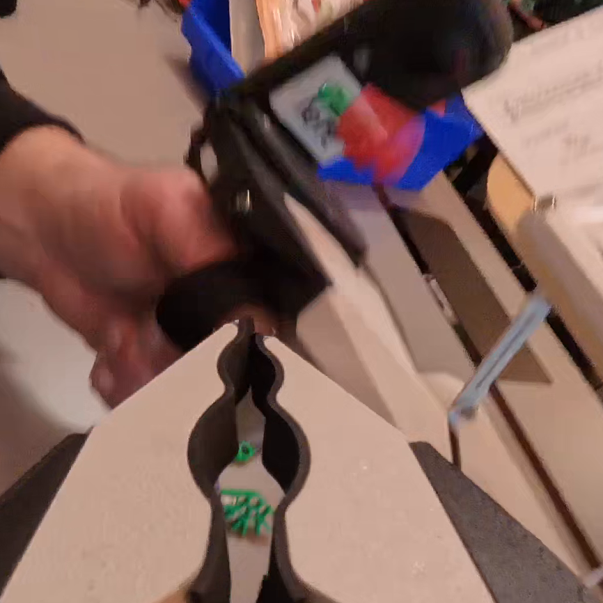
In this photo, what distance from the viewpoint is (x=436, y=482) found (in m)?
0.09

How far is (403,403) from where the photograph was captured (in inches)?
5.65

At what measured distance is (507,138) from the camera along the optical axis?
38.5 cm

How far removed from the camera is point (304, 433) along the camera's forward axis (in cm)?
9.4

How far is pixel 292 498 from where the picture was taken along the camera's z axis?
0.260 feet

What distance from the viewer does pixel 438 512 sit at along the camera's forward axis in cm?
7.9

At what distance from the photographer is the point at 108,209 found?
209 millimetres
